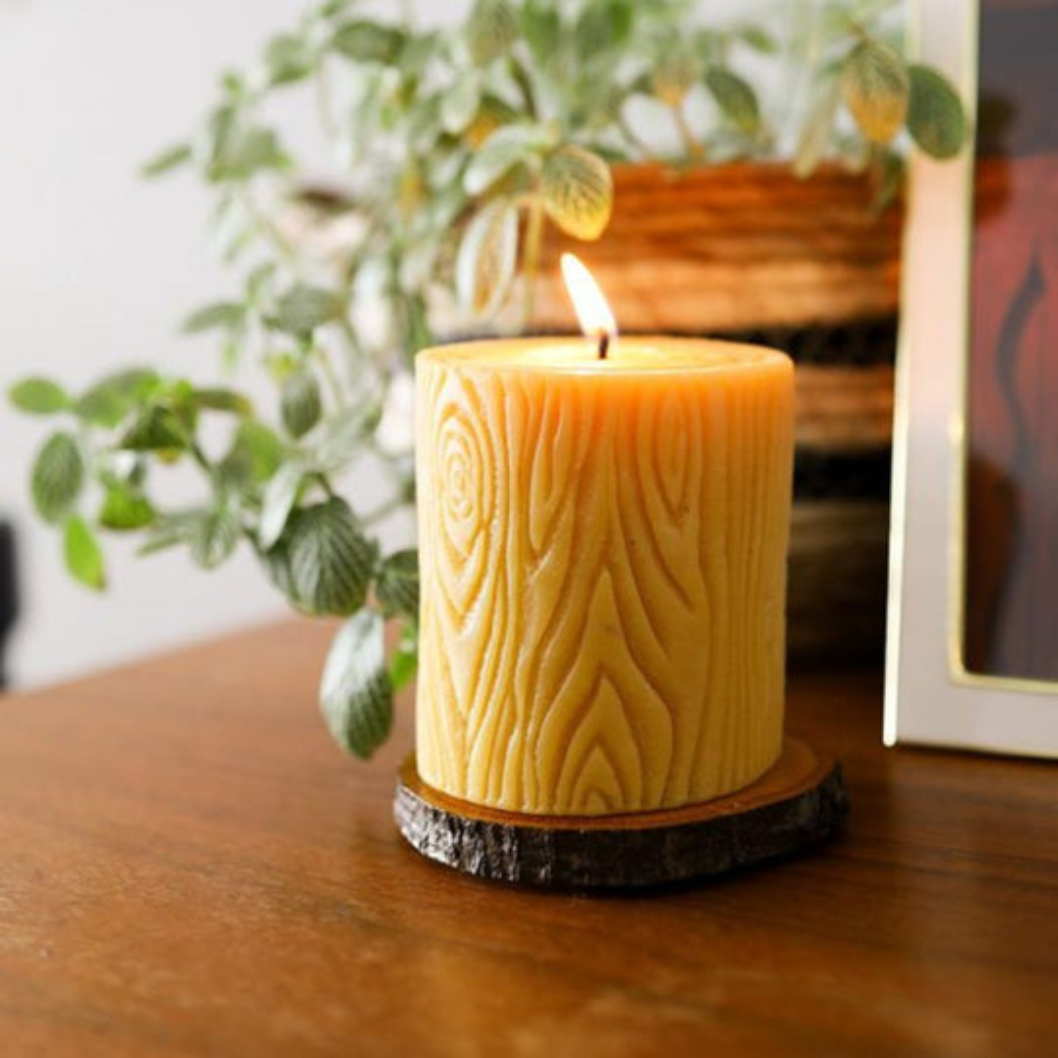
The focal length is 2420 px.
The span of the lit candle near 602,567 from edge to edge is 0.07 m.
By real-world size, the winner out of the plant leaf near 357,686 and the lit candle near 602,567 is the lit candle.
The estimated length of the wood slice coaster near 629,837 is 0.09 m.
